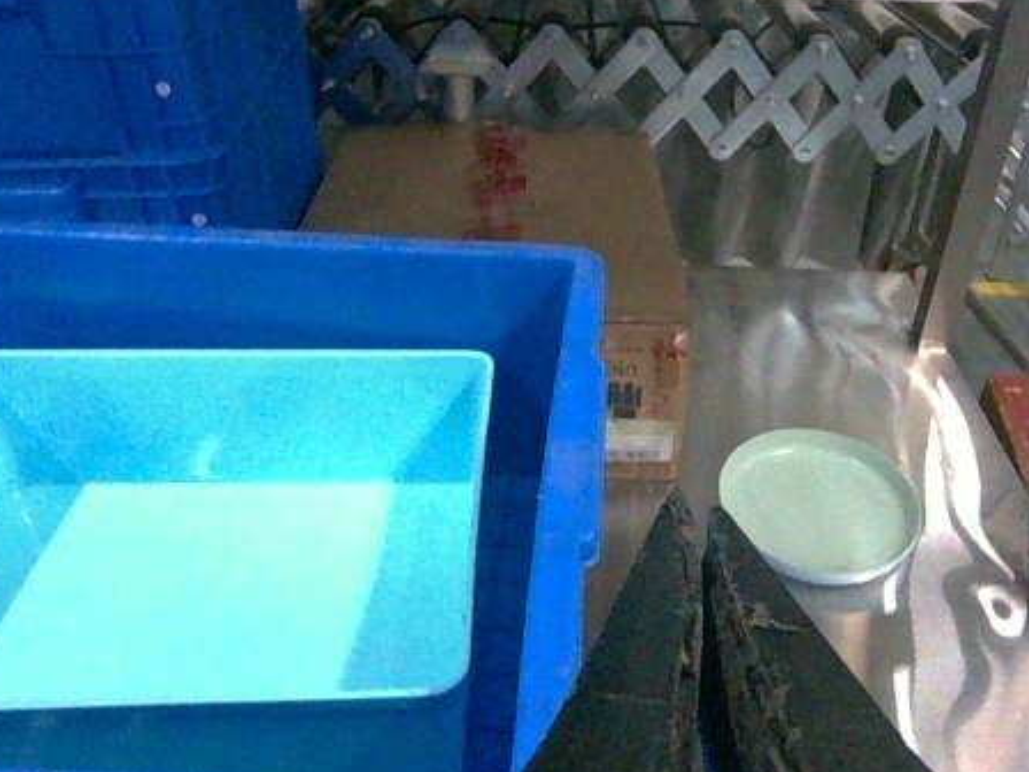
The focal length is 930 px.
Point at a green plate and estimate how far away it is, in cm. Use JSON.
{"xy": [821, 506], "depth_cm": 88.4}
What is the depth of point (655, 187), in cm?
104.5
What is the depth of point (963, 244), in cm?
103.8
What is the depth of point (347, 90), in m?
1.198
